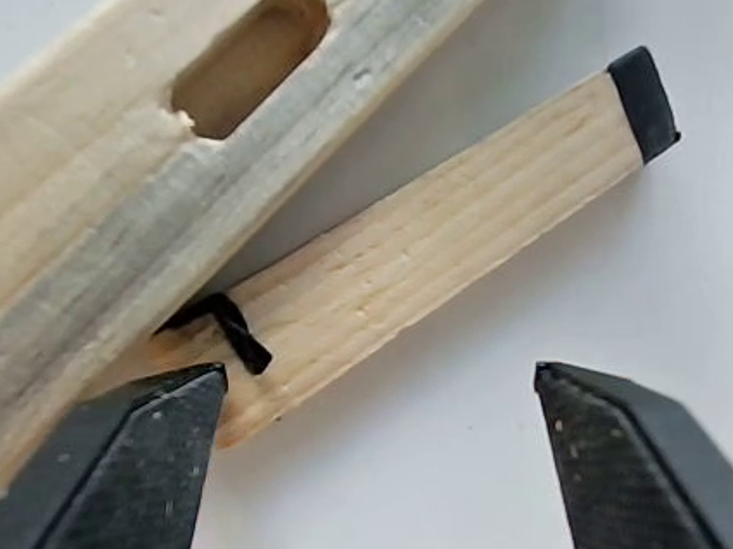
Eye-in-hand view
Question: If I'm looking through this camera, how far away is point (350, 80), in mm? Just the number.
Answer: 97

Question: How far from the camera would you say point (662, 489) is, in mm? Just the number.
Answer: 56

Question: Farther one, point (275, 106) or point (599, 30)?
Answer: point (599, 30)

Question: Does the gap between the lens and point (424, 25) exceed 70 mm?
Answer: Yes.

